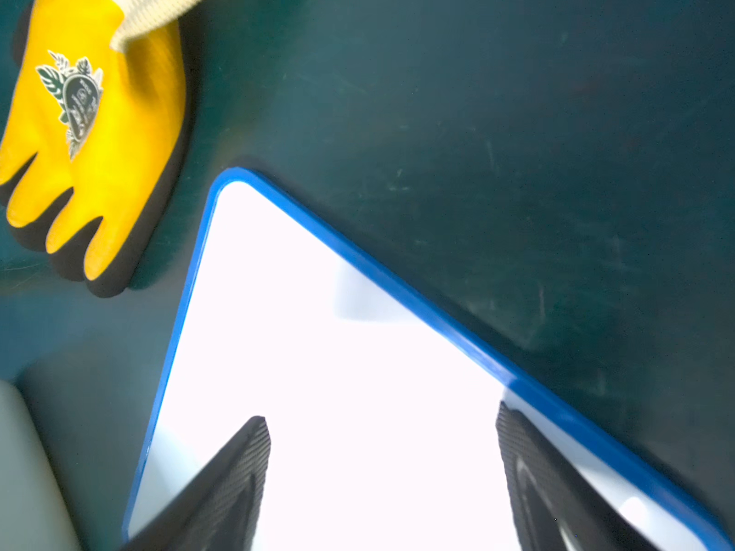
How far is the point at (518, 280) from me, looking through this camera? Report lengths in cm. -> 9.3cm
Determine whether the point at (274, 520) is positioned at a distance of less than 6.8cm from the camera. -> no
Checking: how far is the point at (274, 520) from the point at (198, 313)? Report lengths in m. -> 0.108m
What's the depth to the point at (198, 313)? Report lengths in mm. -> 169mm
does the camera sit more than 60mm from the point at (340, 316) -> yes
